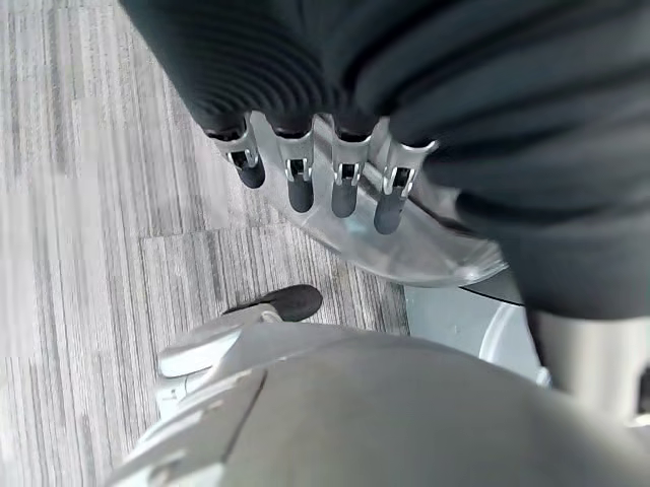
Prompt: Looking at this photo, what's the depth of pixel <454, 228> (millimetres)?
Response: 184 millimetres.

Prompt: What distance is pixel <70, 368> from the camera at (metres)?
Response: 0.514 metres.

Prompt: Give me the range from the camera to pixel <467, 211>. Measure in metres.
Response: 0.068 metres.

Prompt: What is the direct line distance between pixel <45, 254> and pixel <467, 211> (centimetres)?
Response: 67.3 centimetres.

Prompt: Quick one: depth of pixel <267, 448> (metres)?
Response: 0.075 metres.

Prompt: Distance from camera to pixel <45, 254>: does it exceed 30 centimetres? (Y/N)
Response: Y.

